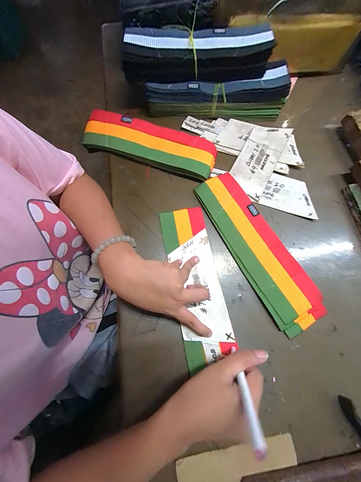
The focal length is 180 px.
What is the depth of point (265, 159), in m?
0.368
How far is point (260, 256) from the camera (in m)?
0.315
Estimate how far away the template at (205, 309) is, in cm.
29.8
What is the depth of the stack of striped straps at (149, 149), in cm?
36.9
